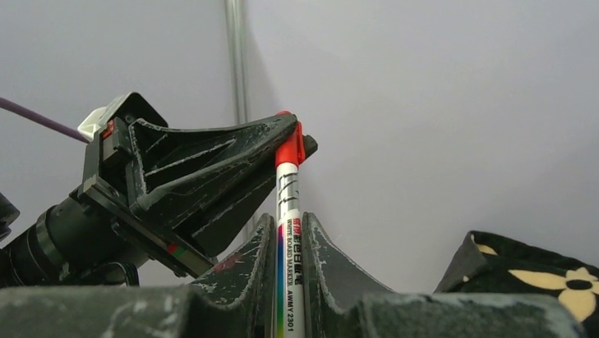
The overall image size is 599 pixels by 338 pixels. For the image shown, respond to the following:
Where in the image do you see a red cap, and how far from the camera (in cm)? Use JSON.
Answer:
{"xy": [289, 149], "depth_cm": 17.8}

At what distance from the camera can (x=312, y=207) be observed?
0.888 meters

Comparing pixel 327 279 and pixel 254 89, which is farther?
pixel 254 89

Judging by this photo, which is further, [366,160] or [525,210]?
[366,160]

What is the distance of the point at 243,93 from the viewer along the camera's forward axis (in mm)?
963

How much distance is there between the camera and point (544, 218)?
2.035 feet

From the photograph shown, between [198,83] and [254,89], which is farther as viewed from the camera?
[254,89]

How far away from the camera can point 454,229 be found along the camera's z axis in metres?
0.707

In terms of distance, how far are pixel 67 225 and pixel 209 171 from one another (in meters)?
0.088

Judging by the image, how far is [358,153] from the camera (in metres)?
0.806

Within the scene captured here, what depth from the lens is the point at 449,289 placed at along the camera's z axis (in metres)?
0.607

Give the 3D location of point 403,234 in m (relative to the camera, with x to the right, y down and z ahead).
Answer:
(0.224, 0.141, 0.766)

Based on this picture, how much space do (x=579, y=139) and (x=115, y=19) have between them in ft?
2.882

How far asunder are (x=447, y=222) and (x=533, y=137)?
221 mm

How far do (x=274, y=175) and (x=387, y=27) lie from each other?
655 mm

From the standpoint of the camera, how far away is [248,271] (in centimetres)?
8.5

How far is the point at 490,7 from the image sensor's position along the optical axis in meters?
0.625

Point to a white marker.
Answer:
(289, 259)

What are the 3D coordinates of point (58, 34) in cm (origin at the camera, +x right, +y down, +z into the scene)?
(-42.5, -23.9, 62.3)
